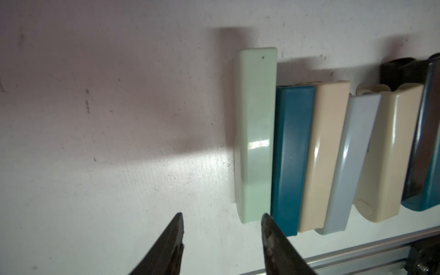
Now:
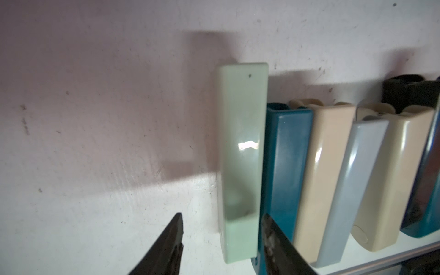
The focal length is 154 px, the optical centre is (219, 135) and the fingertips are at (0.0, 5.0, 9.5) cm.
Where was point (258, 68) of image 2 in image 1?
[270, 51]
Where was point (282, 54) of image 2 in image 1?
[288, 44]
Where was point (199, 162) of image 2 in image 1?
[219, 138]
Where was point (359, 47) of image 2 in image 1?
[356, 36]
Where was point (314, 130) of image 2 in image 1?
[316, 103]
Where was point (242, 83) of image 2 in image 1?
[257, 64]
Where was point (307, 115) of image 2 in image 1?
[309, 90]
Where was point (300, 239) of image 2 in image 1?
[307, 208]
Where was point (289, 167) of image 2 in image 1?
[295, 137]
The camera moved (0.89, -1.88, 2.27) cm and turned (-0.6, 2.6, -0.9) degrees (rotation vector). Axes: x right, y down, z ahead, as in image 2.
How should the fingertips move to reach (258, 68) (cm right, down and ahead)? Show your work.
Same point in image 1: (270, 51)
Lens distortion: small, but non-square pixels can throw off triangulation
Depth by eye ~ 7.7 cm
Right of the camera ~ 1.9 cm
Down from the camera ~ -3.1 cm
Offset = (right, down, depth) - fingertips = (1.9, -3.1, 7.7) - (0.0, 5.0, 9.5) = (1.9, -8.1, -1.8) cm
Between the fingers? no
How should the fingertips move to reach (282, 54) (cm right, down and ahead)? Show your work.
Same point in image 1: (288, 44)
Lens distortion: small, but non-square pixels can throw off triangulation
Depth by eye ~ 10.6 cm
Right of the camera ~ 4.3 cm
Down from the camera ~ -5.2 cm
Offset = (right, down, depth) - fingertips = (4.3, -5.2, 10.6) - (0.0, 5.0, 9.5) = (4.3, -10.2, 1.1) cm
Between the fingers? no
